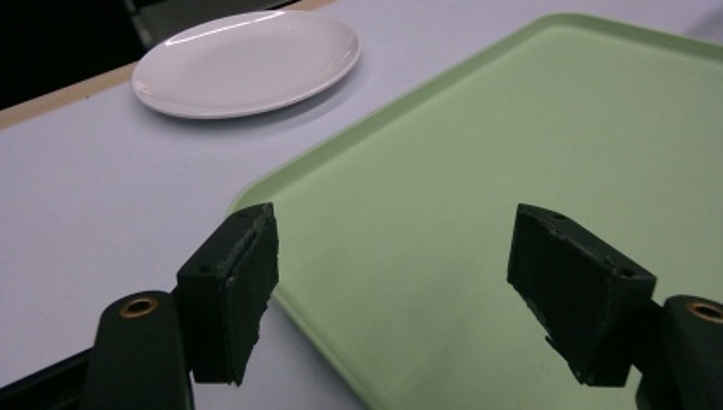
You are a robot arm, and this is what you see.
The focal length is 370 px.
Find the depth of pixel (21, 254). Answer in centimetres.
22.2 cm
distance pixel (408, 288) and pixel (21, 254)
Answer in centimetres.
23.1 cm
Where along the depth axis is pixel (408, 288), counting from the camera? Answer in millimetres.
186 mm
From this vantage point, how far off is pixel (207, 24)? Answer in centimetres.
39.6 cm
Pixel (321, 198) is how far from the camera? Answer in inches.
9.1 in
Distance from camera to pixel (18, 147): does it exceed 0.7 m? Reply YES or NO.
NO
